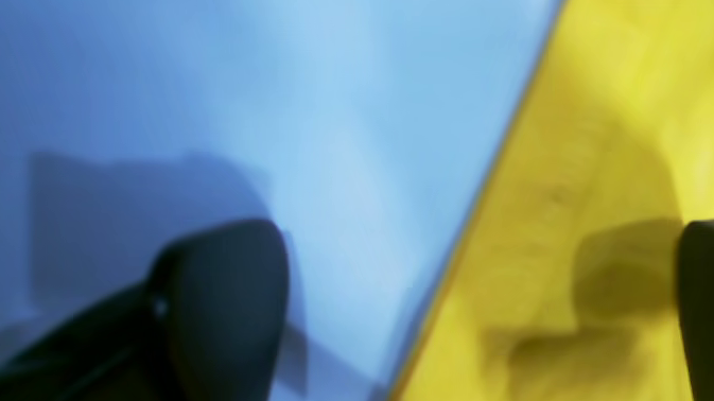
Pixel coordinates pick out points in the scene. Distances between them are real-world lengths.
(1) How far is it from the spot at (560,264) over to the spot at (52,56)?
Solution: They're about 4.4 inches apart.
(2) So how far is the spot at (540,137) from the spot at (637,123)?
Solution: 0.8 inches
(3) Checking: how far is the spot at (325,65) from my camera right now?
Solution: I'd estimate 5.0 inches.
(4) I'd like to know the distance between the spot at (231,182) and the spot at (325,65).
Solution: That's roughly 1.2 inches.
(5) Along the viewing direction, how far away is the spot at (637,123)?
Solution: About 4.5 inches from the camera.
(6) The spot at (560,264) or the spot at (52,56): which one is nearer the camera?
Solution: The spot at (560,264) is nearer the lens.
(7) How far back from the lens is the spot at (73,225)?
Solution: That's 5.4 inches.
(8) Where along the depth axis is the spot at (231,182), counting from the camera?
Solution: The spot at (231,182) sits about 5.1 inches away.
